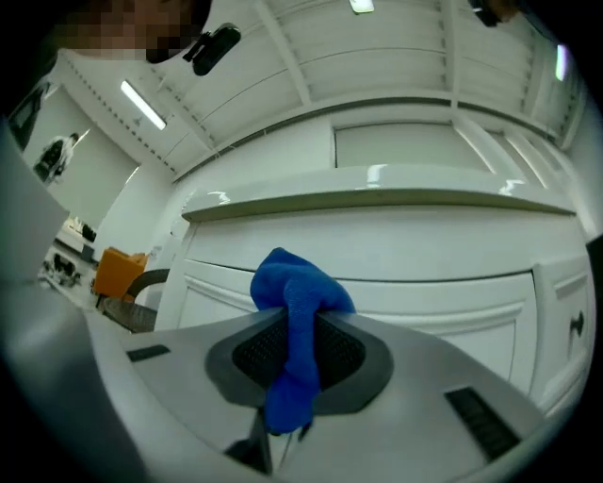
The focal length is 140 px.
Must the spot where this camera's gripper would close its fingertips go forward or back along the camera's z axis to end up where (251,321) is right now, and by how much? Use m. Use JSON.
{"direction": "back", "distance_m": 0.030}

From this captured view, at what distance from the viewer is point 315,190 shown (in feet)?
0.572

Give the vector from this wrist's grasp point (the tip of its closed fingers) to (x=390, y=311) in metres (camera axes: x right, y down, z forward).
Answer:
(0.092, 0.017, 0.008)

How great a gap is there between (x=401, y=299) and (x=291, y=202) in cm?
17.5

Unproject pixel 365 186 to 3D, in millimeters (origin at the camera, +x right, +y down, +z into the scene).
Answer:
(74, -62, 154)

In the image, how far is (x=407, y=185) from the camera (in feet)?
0.452

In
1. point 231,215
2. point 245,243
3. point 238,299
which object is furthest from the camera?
point 231,215

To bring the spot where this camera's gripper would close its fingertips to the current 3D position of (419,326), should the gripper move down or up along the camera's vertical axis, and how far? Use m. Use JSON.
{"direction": "down", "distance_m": 0.030}

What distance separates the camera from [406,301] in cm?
11.3

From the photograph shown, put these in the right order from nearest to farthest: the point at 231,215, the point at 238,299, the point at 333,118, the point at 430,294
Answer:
the point at 430,294
the point at 238,299
the point at 231,215
the point at 333,118

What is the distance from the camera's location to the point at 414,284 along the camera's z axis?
11.7cm

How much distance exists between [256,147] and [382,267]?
216.4 cm

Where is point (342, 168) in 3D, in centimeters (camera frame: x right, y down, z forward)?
(5.5, -9.6, 17.9)

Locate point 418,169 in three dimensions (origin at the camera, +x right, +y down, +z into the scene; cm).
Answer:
(15.0, -8.9, 14.2)

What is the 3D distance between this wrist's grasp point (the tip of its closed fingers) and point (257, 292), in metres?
0.036

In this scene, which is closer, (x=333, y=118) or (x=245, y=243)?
(x=245, y=243)

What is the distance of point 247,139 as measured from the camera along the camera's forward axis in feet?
6.496

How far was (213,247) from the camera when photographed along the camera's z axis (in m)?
0.235

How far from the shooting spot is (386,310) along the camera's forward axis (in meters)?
0.117

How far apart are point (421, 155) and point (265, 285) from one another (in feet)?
5.202

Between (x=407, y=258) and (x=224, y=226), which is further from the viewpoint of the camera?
(x=224, y=226)

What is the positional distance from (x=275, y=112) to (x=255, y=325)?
7.952 ft

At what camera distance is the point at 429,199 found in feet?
0.452

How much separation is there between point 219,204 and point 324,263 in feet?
0.681

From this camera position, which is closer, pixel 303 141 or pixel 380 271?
pixel 380 271

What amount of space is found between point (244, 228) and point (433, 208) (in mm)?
278

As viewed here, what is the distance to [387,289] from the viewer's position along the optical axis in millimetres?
125
